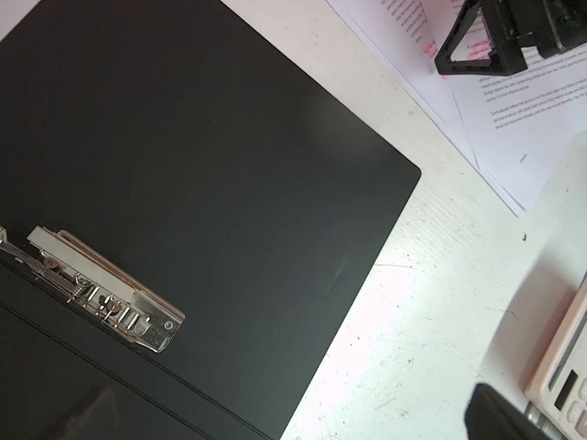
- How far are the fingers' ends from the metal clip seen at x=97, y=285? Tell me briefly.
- About 193 millimeters from the metal clip seen at x=97, y=285.
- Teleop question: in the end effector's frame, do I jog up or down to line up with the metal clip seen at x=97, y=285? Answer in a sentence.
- For pointing at the metal clip seen at x=97, y=285, the required vertical shift in the gripper's frame is down.
